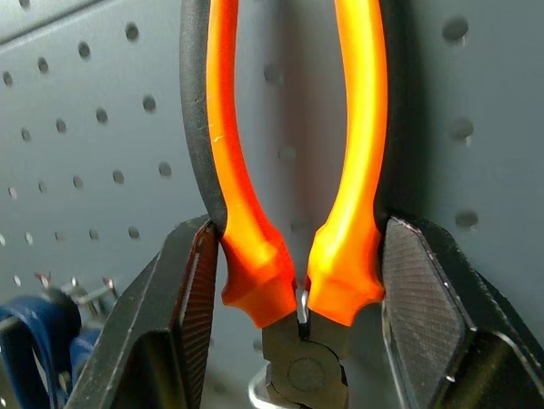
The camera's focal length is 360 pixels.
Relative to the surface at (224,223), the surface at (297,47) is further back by 0.023 m.
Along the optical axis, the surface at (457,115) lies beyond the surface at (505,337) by 0.038 m.
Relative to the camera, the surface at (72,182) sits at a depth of 0.156 m.
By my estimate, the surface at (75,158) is 0.151 m from the camera.
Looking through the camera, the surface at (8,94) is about 0.157 m away.
